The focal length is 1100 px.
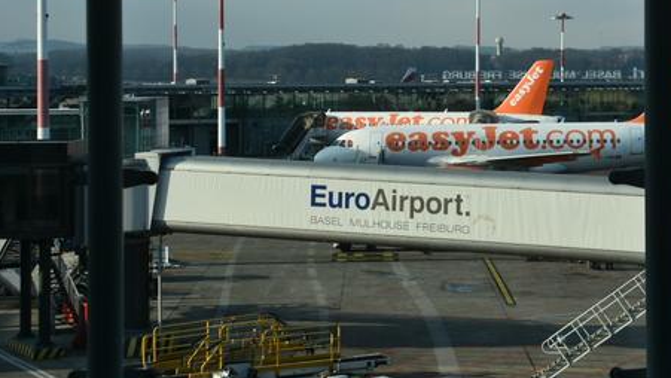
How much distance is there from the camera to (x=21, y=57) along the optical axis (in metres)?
12.8

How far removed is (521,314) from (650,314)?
121 feet

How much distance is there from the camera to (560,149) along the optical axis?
7877 centimetres

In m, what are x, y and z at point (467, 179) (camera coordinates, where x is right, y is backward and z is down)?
(4.01, -33.16, -0.29)

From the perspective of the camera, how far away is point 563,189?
31492 mm

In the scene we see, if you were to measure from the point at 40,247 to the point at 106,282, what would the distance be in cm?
3141

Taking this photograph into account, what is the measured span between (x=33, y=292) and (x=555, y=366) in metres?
23.2

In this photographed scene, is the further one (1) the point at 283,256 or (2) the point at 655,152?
(1) the point at 283,256

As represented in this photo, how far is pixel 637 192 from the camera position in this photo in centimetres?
2888

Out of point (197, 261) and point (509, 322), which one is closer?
point (509, 322)

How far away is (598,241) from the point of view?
31.3 meters

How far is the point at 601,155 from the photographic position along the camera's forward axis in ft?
255

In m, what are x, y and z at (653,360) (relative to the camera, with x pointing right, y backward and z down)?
(1.90, -6.54, 1.02)

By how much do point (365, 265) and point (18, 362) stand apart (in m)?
23.3

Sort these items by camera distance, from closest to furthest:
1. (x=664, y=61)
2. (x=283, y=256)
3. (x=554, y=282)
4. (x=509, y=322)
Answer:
(x=664, y=61)
(x=509, y=322)
(x=554, y=282)
(x=283, y=256)

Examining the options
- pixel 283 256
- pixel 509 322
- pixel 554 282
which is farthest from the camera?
pixel 283 256

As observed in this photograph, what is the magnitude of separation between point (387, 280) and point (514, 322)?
10.9 meters

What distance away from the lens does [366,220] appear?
1348 inches

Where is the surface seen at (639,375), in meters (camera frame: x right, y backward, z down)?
(1.85, -6.69, 1.14)

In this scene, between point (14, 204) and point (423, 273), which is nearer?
point (14, 204)

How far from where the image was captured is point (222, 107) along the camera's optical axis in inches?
2864

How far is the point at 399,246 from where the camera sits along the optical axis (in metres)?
34.8

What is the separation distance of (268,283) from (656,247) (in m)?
45.3
